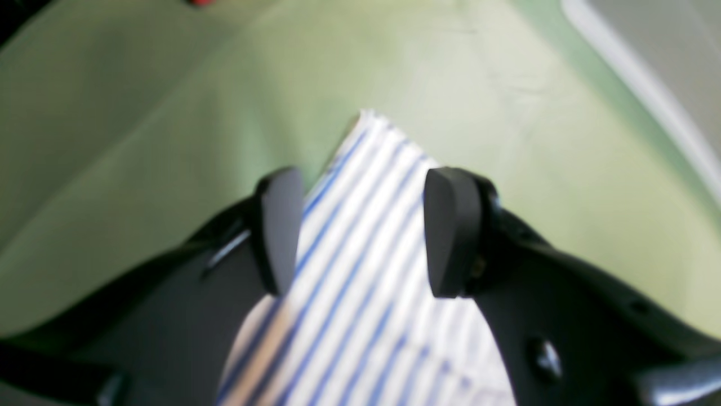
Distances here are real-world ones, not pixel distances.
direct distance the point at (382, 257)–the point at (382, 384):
8.1 cm.
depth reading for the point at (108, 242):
17.1 cm.
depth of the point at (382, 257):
22.1 cm.
